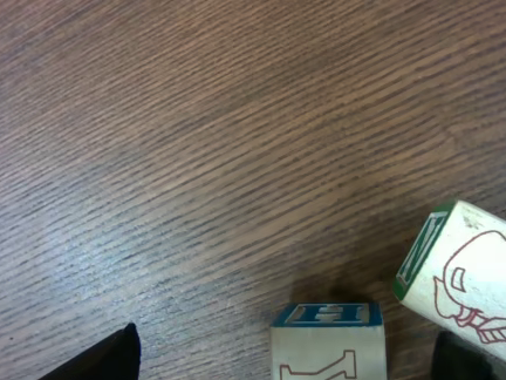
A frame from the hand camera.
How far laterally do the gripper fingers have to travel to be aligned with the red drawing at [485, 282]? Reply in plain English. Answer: Taken left-right from the claw, the red drawing at [485, 282] is located 0.047 meters to the right.
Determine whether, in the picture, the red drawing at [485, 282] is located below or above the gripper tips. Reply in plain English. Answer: The red drawing at [485, 282] appears above the gripper tips in the picture.
